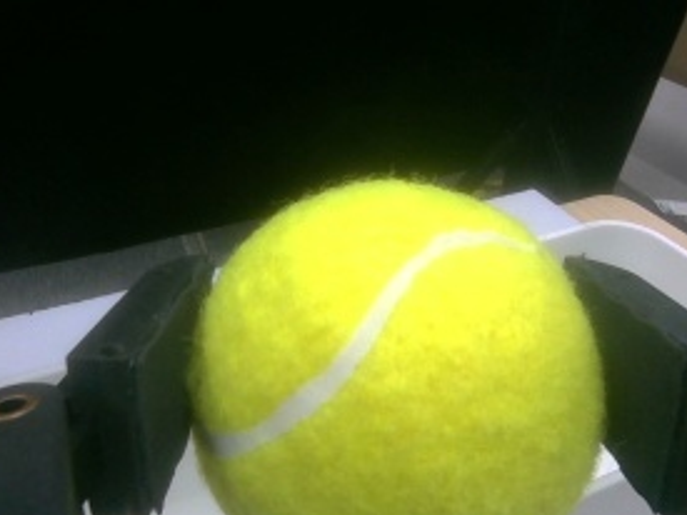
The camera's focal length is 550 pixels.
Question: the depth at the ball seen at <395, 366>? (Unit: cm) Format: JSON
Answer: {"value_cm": 5.5}

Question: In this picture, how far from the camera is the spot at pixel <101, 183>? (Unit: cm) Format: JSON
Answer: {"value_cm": 97.5}

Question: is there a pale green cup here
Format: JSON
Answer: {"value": false}

